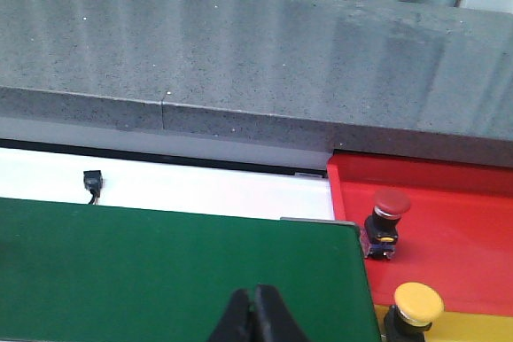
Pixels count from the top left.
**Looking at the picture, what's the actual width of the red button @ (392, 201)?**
approximately 3.5 centimetres

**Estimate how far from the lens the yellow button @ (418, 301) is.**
approximately 35.0 centimetres

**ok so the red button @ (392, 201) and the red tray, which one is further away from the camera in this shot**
the red tray

